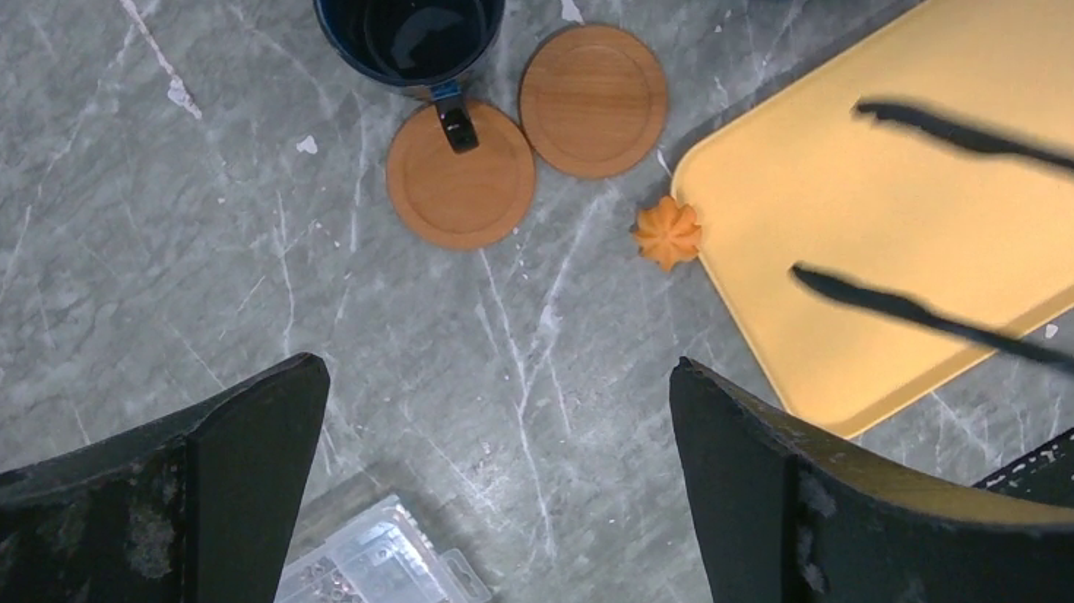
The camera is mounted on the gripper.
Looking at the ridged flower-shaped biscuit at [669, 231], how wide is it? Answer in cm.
Looks like 3.7 cm.
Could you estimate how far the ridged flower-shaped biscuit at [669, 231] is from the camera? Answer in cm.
Maybe 37.9 cm.
